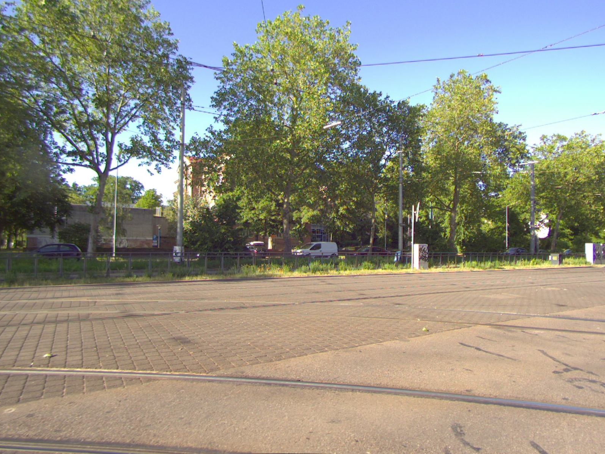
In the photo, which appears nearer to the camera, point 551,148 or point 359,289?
point 359,289

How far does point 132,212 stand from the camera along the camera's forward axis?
5745 centimetres

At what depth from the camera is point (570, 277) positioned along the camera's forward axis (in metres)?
16.3

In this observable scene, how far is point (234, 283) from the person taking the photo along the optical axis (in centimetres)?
1156

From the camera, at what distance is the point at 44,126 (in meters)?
20.9

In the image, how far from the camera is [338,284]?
11.7 m

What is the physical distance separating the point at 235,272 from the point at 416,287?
6.64 metres

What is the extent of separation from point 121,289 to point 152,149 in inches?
814

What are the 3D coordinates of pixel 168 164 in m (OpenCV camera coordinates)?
(-10.80, -4.79, 29.44)

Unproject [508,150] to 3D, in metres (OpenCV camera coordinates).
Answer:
(19.38, -6.96, 35.92)

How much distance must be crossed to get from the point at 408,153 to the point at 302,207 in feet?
45.8

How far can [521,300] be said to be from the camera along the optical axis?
9231mm

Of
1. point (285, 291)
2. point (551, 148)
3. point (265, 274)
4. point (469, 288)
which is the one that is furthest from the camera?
point (551, 148)

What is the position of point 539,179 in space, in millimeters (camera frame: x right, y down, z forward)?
(30946, -5928, 50148)

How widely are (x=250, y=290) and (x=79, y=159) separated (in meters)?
20.4

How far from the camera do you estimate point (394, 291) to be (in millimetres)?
10562

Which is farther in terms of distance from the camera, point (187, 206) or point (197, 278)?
point (187, 206)

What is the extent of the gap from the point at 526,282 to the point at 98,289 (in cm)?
1424

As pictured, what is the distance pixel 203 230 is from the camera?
22.9m

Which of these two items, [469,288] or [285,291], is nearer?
[285,291]

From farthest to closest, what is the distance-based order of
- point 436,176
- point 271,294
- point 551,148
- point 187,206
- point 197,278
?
point 551,148, point 187,206, point 436,176, point 197,278, point 271,294

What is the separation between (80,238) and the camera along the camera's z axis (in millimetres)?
32957

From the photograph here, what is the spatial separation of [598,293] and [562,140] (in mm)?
52648
